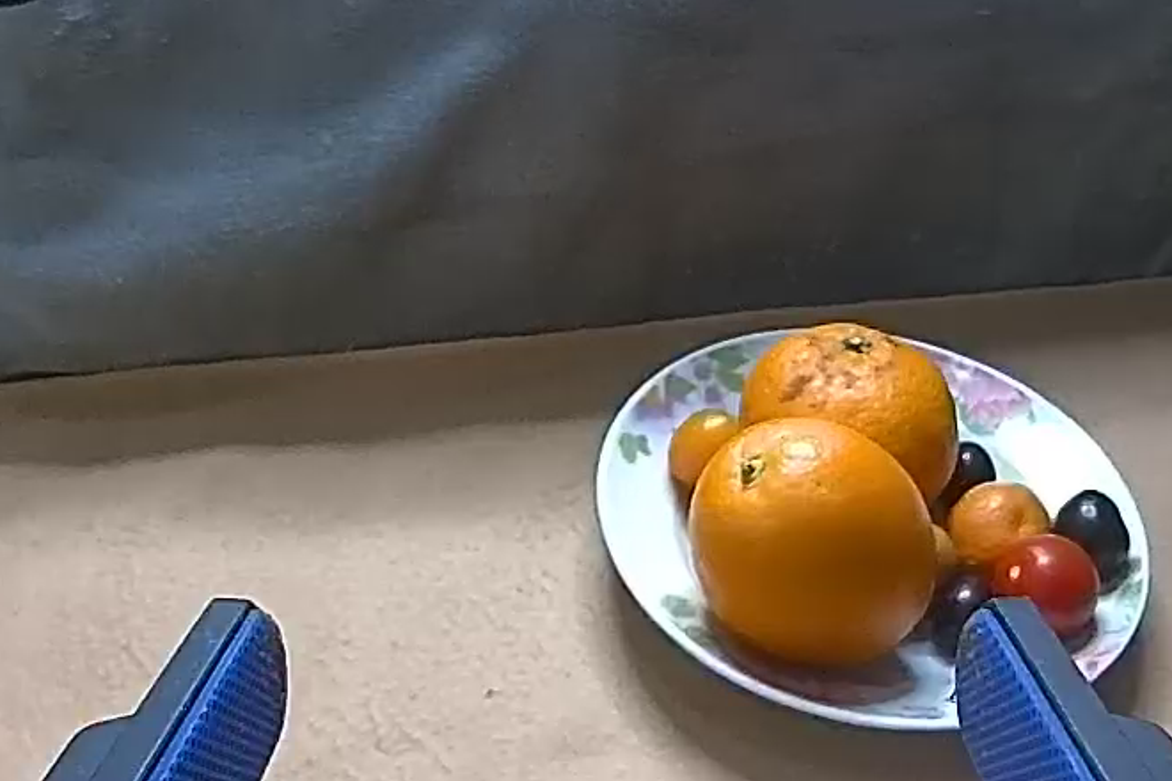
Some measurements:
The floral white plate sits 37.8 cm from the camera.
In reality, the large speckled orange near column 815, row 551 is 6.4 cm wide.
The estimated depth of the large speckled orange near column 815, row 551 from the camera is 26.2 cm.
